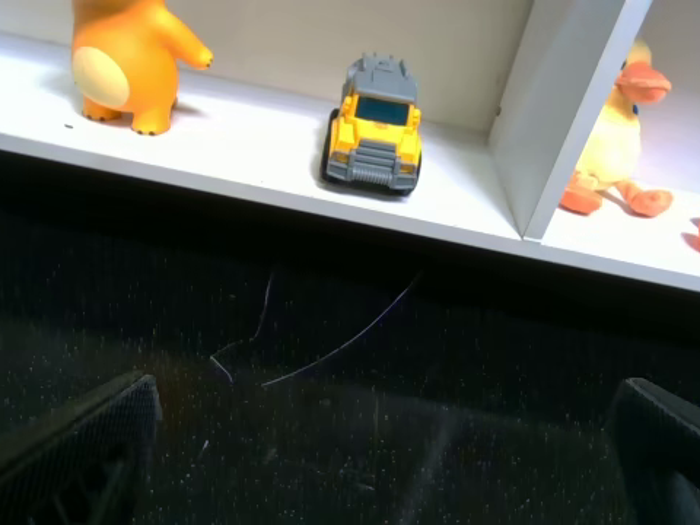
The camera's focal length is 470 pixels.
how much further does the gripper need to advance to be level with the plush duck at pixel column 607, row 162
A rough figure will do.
29 cm
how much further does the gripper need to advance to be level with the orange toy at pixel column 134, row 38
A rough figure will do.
24 cm
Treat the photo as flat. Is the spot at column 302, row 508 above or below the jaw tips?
below
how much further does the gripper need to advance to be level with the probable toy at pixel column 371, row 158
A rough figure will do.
22 cm
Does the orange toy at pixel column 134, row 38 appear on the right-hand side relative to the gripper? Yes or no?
no
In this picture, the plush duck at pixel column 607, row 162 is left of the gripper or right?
right
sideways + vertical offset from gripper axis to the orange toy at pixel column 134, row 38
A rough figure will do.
left 15 cm, then up 7 cm
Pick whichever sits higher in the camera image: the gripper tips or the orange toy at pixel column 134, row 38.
the orange toy at pixel column 134, row 38
